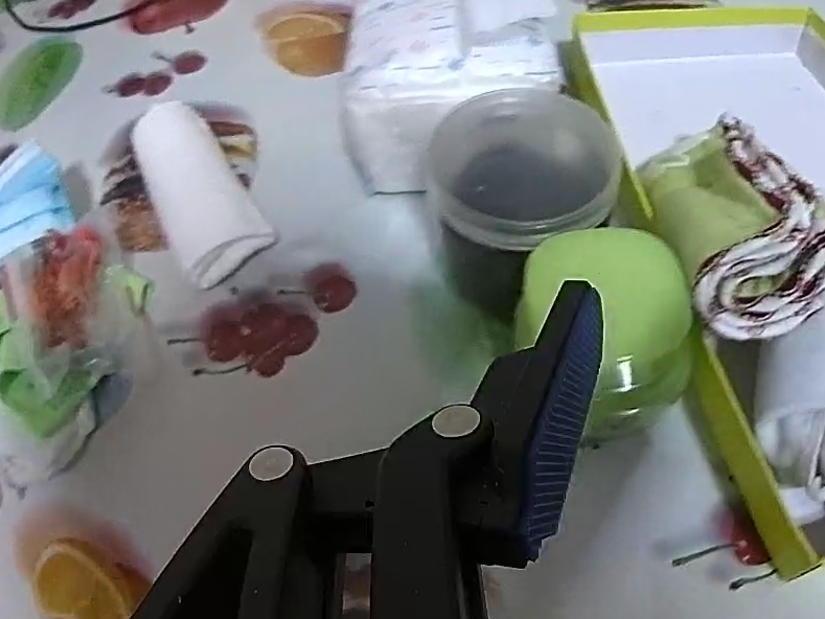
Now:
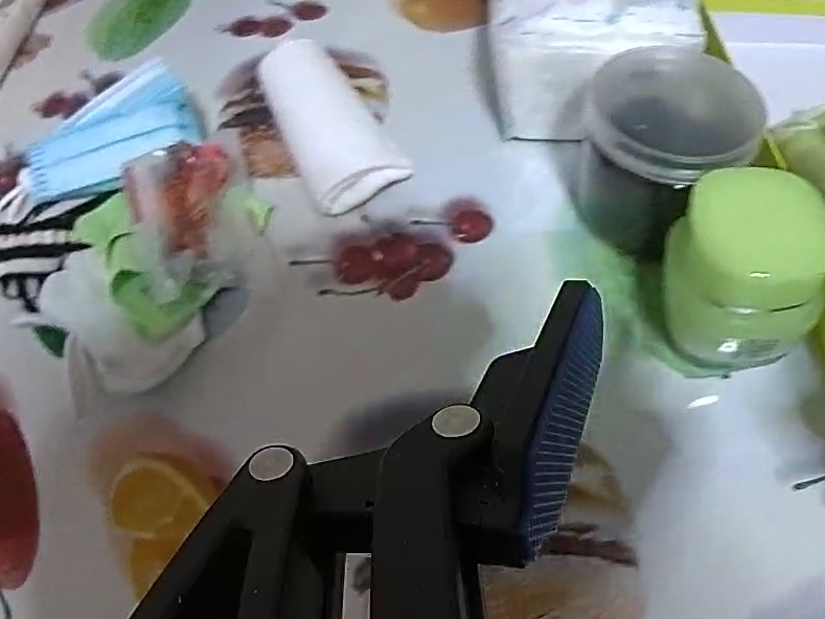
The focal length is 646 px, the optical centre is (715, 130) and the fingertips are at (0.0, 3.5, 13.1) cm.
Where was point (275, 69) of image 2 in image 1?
[145, 136]
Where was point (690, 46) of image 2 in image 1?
[542, 86]
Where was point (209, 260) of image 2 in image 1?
[88, 348]
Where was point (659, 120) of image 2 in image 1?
[499, 179]
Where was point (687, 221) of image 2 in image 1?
[523, 295]
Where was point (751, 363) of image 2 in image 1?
[618, 434]
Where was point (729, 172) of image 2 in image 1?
[570, 236]
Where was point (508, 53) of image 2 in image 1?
[354, 109]
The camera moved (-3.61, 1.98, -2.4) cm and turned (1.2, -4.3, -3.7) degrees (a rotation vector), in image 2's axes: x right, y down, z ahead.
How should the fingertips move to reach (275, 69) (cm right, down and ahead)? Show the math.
Match in image 1: (145, 136)
Lens distortion: too large to triangulate
Depth ≈ 24.9 cm
Right of the camera ≈ -20.5 cm
Down from the camera ≈ -2.8 cm
Offset = (right, down, depth) - fingertips = (-20.5, -2.8, 24.9) - (0.0, 3.5, 13.1) = (-20.5, -6.3, 11.8) cm
Between the fingers? no
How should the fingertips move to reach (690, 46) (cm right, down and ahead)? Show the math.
Match in image 1: (542, 86)
Lens distortion: small
With the camera's turn undone = (542, 86) rotated by (-1.2, 4.3, 3.7) degrees = (596, 91)
Parallax in x = 596 - 690 = -94 px
Pixels from centre = 596 - 715 = -119 px
Depth = (focal length * move right - pixels from centre * move ahead) / parallax = (646 * (-3.61) - (-119) * (-2.4)) / (-94) = (-2332.06 - 285.6) / (-94) = -2617.66 / (-94) = 27.8 cm
Right of the camera = (x - centre x) * depth / focal length = (690 - 715) * 27.8 / 646 = -1.1 cm
Down from the camera = (y - centre y) * depth / focal length = (46 - 130) * 27.8 / 646 = -3.6 cm
Offset = (right, down, depth) - fingertips = (-1.1, -3.6, 27.8) - (0.0, 3.5, 13.1) = (-1.1, -7.1, 14.7) cm
Between the fingers? no
